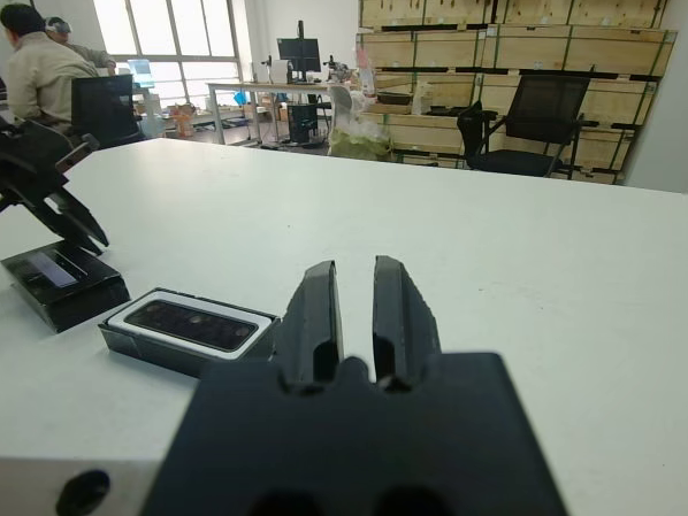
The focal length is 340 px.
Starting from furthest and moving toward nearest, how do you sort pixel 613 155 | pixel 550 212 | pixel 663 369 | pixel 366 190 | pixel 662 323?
pixel 613 155 → pixel 366 190 → pixel 550 212 → pixel 662 323 → pixel 663 369

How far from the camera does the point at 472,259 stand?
1.162ft

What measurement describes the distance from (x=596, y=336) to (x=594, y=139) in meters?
3.068

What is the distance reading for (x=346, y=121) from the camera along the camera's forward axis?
9.380ft

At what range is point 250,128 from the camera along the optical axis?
13.547 ft

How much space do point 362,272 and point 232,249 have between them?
149mm

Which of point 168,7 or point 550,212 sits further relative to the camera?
point 168,7

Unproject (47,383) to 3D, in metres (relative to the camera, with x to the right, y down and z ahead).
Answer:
(-0.185, 0.078, 0.214)

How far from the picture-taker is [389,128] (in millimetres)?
2959

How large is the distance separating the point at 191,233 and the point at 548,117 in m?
2.520

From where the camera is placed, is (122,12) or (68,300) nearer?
(68,300)

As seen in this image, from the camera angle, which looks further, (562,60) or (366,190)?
(562,60)

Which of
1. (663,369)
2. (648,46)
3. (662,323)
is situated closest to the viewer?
(663,369)

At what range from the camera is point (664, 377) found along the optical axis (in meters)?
0.208

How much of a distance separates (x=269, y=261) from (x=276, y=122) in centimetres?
388.9

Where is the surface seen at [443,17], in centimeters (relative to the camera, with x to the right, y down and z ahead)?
(78.1, -187.9, 275.0)

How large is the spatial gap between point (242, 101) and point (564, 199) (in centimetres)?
418.3

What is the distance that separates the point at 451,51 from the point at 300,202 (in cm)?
293.1

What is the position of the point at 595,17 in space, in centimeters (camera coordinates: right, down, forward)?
(171.7, -164.7, 230.3)

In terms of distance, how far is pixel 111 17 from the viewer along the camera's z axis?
3.454 meters

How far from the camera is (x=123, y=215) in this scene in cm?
46.9

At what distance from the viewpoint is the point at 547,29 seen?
8.061 feet

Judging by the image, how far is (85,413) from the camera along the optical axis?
194 mm
